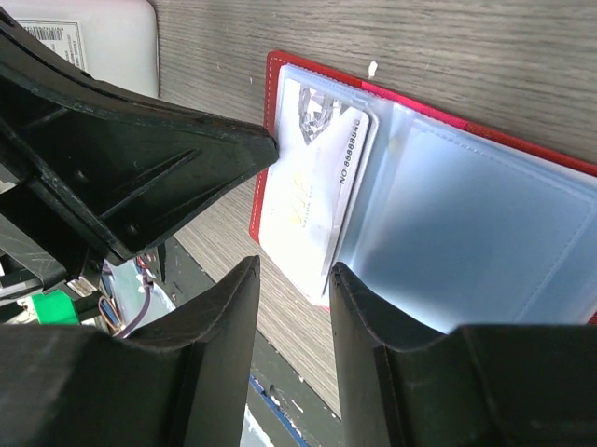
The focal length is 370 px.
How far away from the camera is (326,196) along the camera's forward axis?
15.3 centimetres

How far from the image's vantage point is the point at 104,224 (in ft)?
0.46

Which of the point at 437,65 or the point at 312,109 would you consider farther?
the point at 312,109

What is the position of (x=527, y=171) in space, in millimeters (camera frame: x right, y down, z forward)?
(60, -14, 96)

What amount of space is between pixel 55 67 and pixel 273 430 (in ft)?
0.95

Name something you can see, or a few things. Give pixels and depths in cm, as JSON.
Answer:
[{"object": "card holder", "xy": [467, 233], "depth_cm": 11.2}]

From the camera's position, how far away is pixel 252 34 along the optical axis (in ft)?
0.58

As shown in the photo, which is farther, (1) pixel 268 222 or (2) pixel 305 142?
(1) pixel 268 222

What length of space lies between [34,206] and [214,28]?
0.13m

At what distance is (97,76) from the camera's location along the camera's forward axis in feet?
0.81

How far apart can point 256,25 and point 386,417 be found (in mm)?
171

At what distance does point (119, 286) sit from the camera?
0.70 meters

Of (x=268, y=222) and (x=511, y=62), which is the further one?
(x=268, y=222)

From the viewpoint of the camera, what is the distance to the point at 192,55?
228 millimetres

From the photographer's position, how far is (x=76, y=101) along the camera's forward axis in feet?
0.40

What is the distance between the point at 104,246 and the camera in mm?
146

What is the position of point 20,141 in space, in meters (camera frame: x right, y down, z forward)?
(-0.091, -0.027, 0.117)
